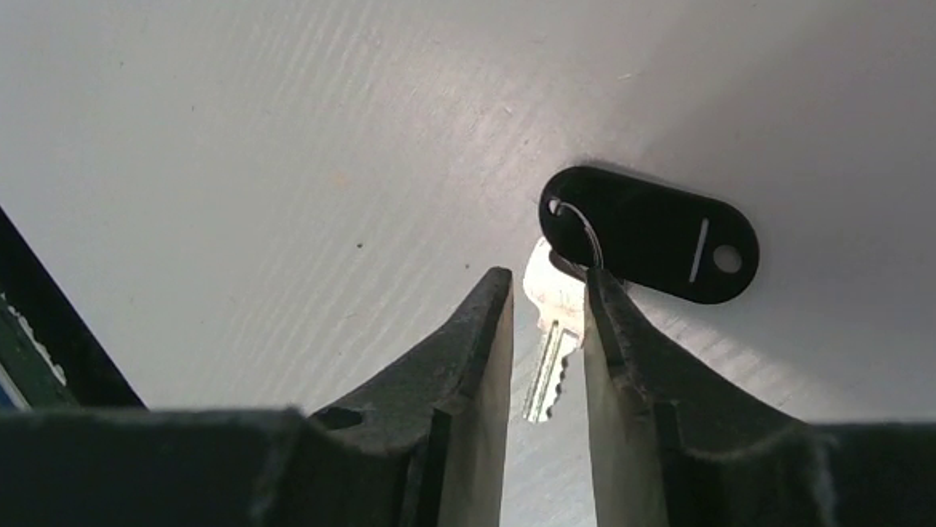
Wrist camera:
[request] Suppose the robot wants the black tag at (677, 241) dead centre in its view. Should it rotate the camera right or left?
a: left b: right
[reply] b
[request] If a marble started at the black tag at (677, 241) and rolled straight toward the right edge of the photo, would it cross the photo's centre line?
a: yes b: no
[reply] b
